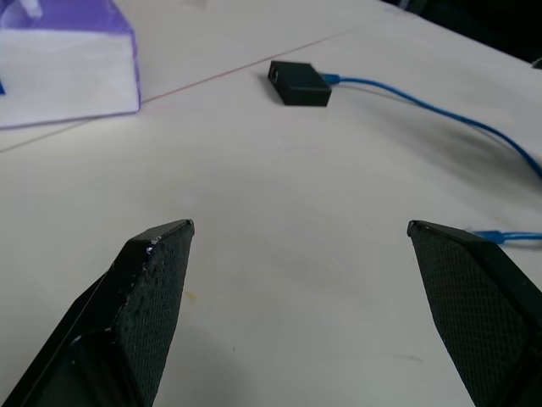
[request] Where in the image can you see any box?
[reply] (299, 82)
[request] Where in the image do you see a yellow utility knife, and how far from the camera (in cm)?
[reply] no yellow utility knife visible
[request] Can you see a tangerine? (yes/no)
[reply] no
